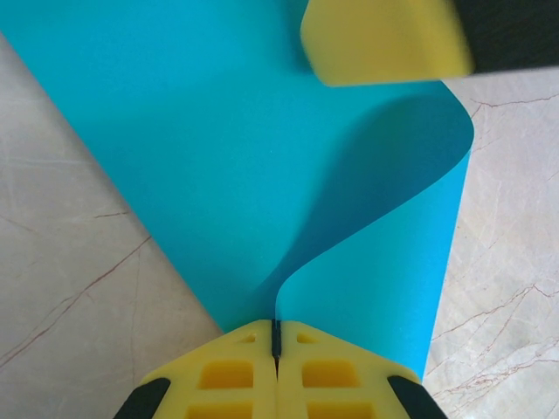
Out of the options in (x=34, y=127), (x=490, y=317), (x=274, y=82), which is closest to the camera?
(x=34, y=127)

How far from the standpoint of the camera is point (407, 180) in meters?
0.112

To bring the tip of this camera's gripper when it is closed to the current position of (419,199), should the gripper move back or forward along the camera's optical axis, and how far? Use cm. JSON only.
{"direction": "forward", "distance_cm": 2.3}

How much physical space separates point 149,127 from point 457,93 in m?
0.106

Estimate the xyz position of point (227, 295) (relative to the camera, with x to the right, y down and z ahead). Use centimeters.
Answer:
(-1.2, 2.2, 8.8)

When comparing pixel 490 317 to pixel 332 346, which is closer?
pixel 332 346

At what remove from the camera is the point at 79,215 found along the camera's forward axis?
0.073 metres

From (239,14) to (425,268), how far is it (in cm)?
9.9

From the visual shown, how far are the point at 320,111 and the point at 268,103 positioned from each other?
16 millimetres

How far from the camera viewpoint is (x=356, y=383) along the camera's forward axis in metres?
0.066

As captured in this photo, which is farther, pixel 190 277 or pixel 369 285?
pixel 369 285

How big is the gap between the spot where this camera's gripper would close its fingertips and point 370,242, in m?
0.041

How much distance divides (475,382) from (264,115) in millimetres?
138

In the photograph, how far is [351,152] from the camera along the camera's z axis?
0.334 ft

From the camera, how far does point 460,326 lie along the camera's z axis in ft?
0.435

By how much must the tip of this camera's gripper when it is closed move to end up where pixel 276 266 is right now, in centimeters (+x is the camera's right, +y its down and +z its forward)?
(0.0, -2.0, 0.1)

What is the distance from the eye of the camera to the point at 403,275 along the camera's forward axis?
0.376 feet

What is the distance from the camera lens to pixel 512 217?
0.465ft

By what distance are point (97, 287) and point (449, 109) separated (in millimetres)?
121

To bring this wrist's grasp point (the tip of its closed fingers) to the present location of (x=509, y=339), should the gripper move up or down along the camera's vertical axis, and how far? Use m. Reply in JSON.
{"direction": "down", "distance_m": 0.021}

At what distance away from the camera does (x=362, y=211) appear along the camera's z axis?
0.105 m

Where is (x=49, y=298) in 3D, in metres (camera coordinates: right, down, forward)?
(-0.048, 0.019, 0.072)

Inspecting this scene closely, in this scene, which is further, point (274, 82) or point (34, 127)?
point (274, 82)

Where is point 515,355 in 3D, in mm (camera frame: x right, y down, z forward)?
(107, 65, 151)

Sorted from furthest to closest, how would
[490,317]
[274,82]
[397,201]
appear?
[490,317], [397,201], [274,82]

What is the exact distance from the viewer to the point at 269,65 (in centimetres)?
8.8

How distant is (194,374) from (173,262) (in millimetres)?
27
